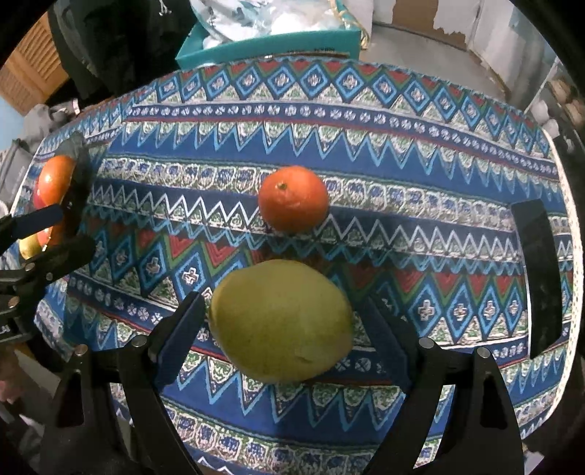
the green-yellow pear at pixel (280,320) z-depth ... 92 millimetres.
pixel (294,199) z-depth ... 129 millimetres.
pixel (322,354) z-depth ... 94 millimetres.
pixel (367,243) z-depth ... 158 millimetres.
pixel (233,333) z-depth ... 97 millimetres.
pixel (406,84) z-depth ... 170 millimetres.
